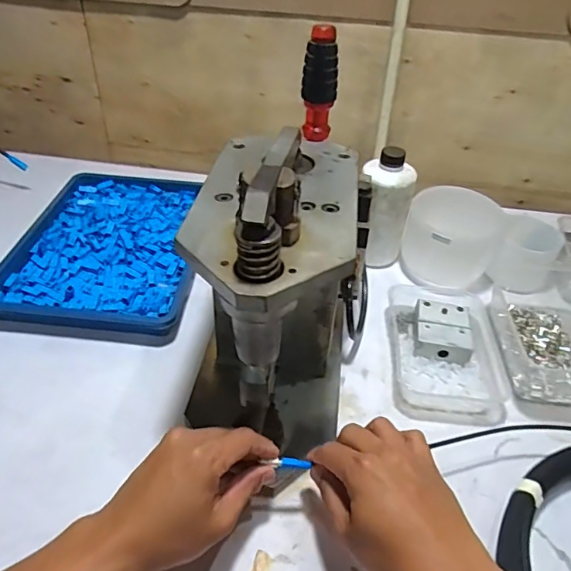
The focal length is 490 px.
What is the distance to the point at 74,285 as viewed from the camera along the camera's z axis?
24.43 inches

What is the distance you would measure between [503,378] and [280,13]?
64.9 cm

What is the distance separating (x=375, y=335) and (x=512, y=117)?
1.686 ft

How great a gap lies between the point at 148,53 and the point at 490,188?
2.211ft

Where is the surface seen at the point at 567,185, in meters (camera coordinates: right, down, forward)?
(0.534, -0.190, 0.920)

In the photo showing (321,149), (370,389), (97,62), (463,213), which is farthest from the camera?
(97,62)

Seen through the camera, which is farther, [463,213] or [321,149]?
[463,213]

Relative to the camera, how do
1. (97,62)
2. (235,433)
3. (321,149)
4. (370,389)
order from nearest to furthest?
(235,433)
(321,149)
(370,389)
(97,62)

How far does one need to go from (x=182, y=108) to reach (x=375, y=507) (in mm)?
797

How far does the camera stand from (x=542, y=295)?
662mm

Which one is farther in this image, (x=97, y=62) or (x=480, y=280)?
(x=97, y=62)

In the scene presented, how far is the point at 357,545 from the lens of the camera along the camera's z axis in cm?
33.4

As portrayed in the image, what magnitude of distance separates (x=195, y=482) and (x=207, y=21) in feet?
2.483

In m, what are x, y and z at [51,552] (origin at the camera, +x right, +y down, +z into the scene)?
(-0.155, 0.177, 0.323)

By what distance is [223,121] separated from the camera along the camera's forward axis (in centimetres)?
91.3

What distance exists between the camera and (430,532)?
12.46 inches

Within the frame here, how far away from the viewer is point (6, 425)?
1.579ft

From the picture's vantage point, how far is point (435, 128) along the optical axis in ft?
2.880

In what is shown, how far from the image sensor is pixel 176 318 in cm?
57.3

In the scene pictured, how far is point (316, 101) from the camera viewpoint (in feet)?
1.594

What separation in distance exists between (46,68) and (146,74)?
0.660 ft

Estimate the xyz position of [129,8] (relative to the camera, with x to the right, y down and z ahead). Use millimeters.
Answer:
(-263, -466, 819)

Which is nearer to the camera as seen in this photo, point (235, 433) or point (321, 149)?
point (235, 433)
